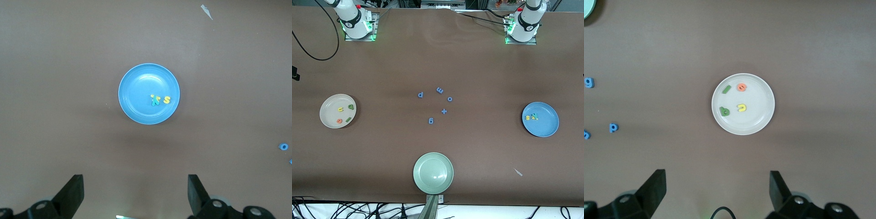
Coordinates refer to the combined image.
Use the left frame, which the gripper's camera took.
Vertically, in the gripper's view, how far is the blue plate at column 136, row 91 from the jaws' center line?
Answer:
9.1 centimeters up.
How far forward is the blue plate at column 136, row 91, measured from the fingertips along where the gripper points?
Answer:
43.2 centimeters.
